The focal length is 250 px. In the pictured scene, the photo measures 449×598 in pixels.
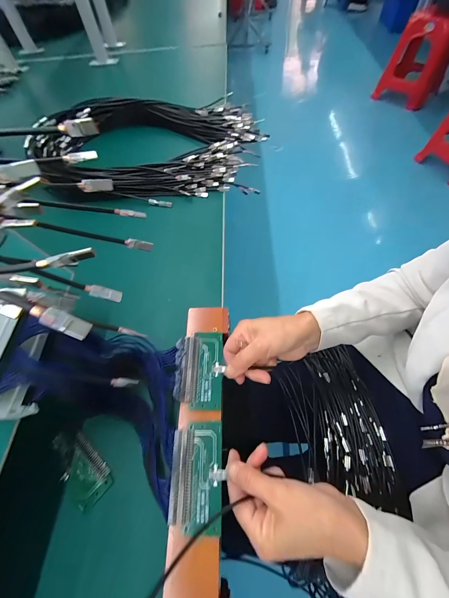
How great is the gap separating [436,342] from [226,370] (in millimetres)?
211

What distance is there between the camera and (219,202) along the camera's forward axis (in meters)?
0.517

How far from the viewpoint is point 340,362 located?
1.379 feet

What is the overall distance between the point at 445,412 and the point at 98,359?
347mm

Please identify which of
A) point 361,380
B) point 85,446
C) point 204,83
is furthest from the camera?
point 204,83

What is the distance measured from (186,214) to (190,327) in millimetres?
275

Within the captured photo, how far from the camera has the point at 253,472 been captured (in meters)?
0.251

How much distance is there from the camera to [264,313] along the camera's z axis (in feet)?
9.074

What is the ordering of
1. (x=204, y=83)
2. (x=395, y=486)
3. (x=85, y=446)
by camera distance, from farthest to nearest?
(x=204, y=83) → (x=395, y=486) → (x=85, y=446)

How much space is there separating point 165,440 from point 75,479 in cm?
10.4

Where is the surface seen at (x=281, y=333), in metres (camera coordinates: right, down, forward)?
(0.068, 0.041, 0.297)

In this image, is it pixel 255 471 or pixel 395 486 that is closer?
pixel 255 471

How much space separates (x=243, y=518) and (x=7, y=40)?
5.237 feet

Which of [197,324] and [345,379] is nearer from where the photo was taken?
[197,324]

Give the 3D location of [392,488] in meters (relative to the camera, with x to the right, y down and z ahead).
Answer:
(0.217, 0.245, 0.325)

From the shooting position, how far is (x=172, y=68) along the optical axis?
91.6 cm

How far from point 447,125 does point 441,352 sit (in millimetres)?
2028

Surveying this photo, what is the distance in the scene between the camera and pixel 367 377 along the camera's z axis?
1.319 feet

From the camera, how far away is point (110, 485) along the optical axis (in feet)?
0.893

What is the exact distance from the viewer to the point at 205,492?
10.08 inches

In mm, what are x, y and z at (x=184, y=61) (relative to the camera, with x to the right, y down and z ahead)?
(-141, -842, 889)

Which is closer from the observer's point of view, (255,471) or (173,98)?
(255,471)

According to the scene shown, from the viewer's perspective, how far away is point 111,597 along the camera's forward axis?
23.5 centimetres
